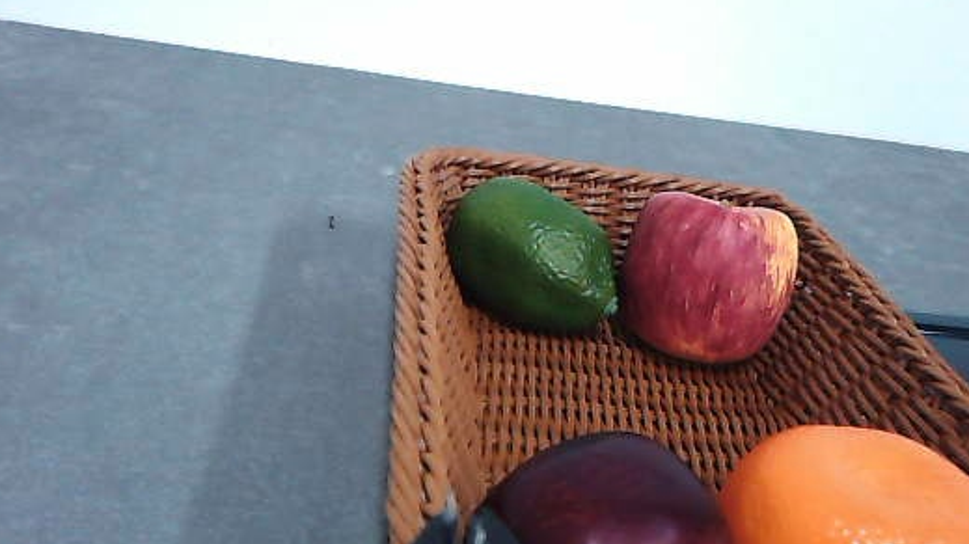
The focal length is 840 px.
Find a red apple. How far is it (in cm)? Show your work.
Position in the image: (710, 265)
Endpoints: (623, 264), (791, 295)
Size in the image = √((791 - 623)² + (295 - 264)²) = 171 px
True size ≈ 6.9 cm
Distance from the camera = focal length · true size / size in the image = 840 · 6.9 / 171 = 33.9 cm
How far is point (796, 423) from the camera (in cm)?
34.4
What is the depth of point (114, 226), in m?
0.42
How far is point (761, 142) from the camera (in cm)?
71.3
